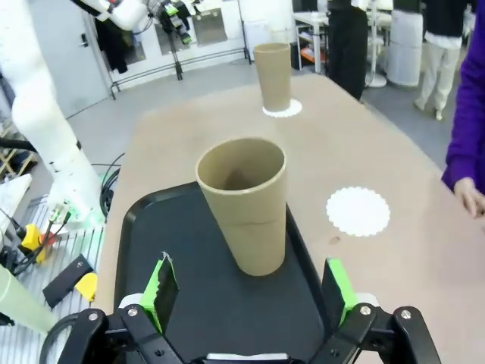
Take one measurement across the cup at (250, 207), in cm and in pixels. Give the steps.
Physical size ≈ 7.1 cm
Endpoints: (209, 207), (285, 207)
Size in pixels = 285 - 209 = 76 px
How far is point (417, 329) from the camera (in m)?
0.073
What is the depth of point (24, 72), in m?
0.429
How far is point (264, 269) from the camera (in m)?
0.320
